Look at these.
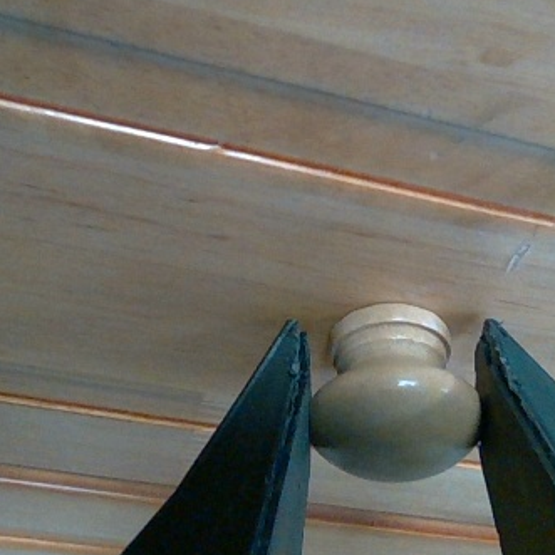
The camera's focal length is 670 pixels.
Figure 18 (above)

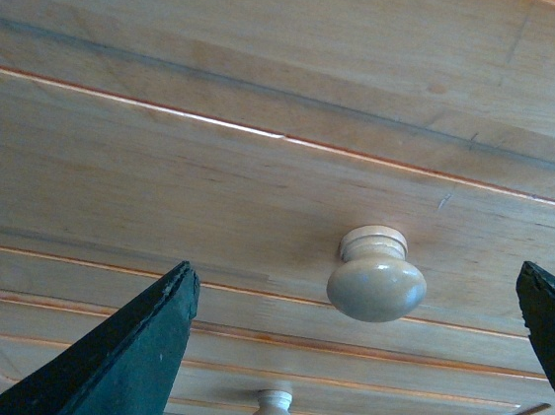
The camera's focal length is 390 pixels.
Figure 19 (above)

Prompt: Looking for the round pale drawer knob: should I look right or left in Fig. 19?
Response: Right.

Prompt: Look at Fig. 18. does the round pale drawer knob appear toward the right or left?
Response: Right.

